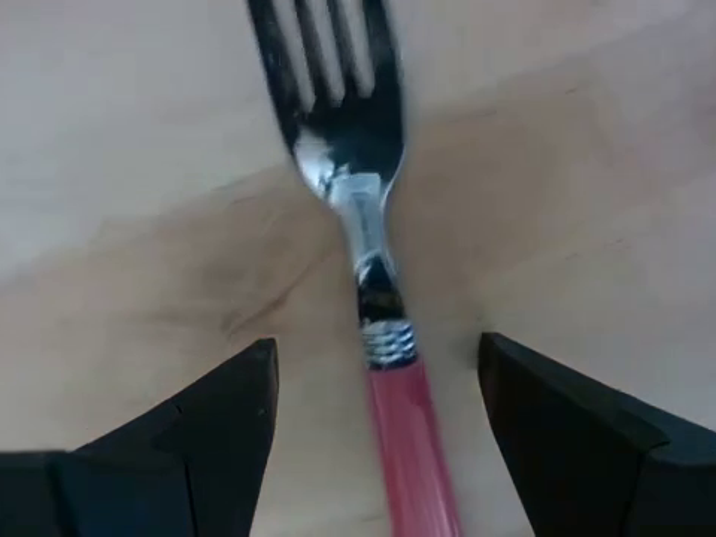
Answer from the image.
What's the range from the camera to the pink handle seen at 407,440? Report lengths in centimetres.
11
Let me know the depth of the pink-handled fork seen at 375,282. Report lengths in centimetres.
10
For this image, determine the depth of the spot at 170,94. Report lengths in centimetres.
10
what depth is the spot at 117,394 at
Report lengths in centimetres.
12
